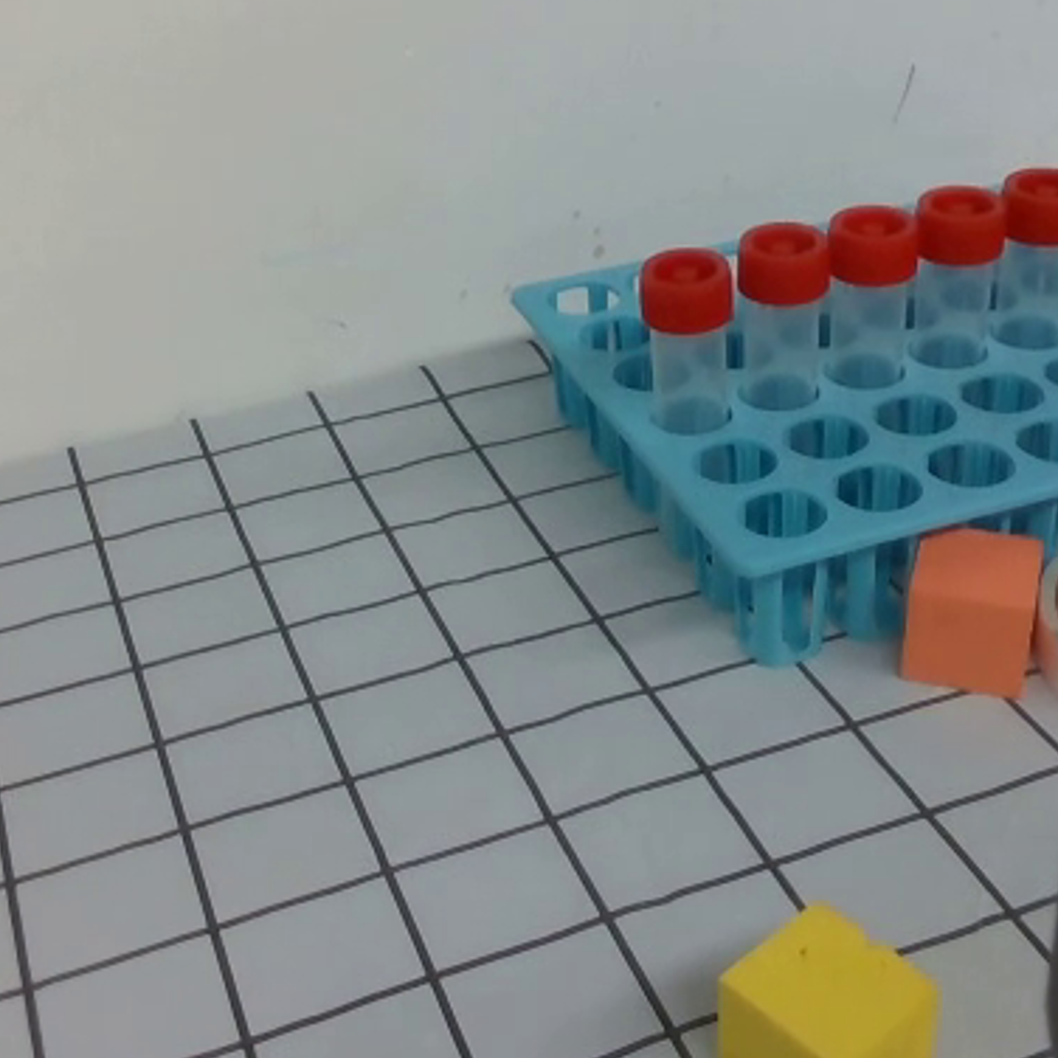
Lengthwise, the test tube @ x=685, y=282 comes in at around 6 cm.
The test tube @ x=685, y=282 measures 2 cm across.
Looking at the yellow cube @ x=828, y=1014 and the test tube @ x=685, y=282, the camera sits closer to the yellow cube.
